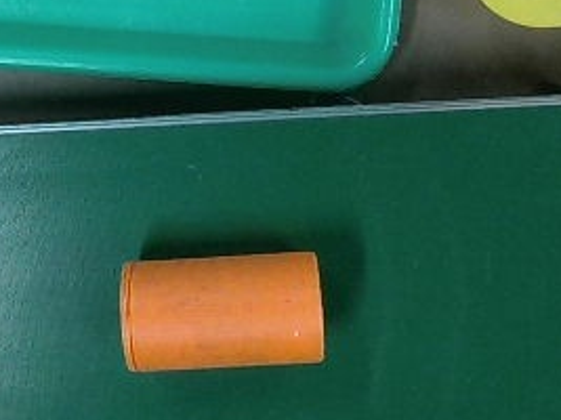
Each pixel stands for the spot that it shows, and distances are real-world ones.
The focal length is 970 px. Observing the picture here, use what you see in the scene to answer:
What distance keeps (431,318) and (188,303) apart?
4.29 inches

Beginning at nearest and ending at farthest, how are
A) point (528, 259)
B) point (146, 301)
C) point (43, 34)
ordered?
point (146, 301), point (528, 259), point (43, 34)

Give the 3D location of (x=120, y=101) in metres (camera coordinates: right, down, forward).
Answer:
(-0.080, -0.054, 0.478)

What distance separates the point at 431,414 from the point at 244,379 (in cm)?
8.3

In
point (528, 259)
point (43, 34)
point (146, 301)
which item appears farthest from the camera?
point (43, 34)

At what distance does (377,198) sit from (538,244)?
2.81 inches

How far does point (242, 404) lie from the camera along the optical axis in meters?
0.44

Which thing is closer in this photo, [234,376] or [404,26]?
[234,376]

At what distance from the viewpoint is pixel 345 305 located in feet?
1.41

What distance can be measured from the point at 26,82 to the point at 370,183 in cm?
18.1

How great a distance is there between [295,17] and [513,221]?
0.14m

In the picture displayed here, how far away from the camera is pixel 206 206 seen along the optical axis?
0.42 meters

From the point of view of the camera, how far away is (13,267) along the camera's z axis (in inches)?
16.57

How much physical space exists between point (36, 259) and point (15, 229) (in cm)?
1.6

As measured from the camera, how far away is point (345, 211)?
0.42 meters

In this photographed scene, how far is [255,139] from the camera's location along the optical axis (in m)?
0.41

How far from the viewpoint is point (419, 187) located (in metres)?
0.42

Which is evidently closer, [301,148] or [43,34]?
[301,148]

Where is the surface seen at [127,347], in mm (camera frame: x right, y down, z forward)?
(-63, 56, 398)

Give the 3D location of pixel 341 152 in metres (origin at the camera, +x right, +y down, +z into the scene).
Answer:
(0.026, -0.025, 0.415)

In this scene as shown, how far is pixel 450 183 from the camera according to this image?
0.42 m

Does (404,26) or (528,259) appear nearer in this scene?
(528,259)

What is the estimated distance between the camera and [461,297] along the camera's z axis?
43.0 centimetres
